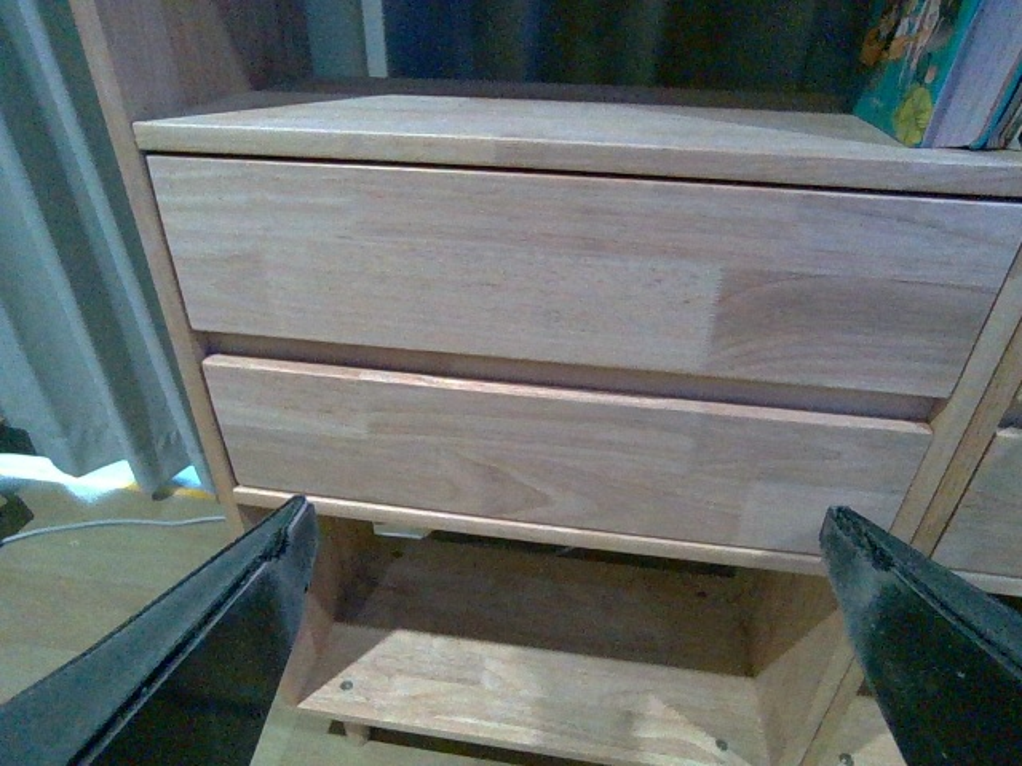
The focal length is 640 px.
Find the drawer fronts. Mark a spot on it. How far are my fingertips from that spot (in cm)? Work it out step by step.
Where the fingertips would meet: at (566, 525), depth ≈ 10.2 cm
Drawer fronts: at (559, 272), depth ≈ 41.4 cm
Forward = object depth - fingertip depth = 41.4 - 10.2 = 31.2 cm
Right of the fingertips ≈ 2.3 cm
Down from the fingertips ≈ -9.9 cm
Straight-line distance = √(forward² + right² + down²) = √(31.2² + 2.3² + (-9.9)²) = 32.8 cm
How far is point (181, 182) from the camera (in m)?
0.42
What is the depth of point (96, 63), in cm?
39.5
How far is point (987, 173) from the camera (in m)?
0.35
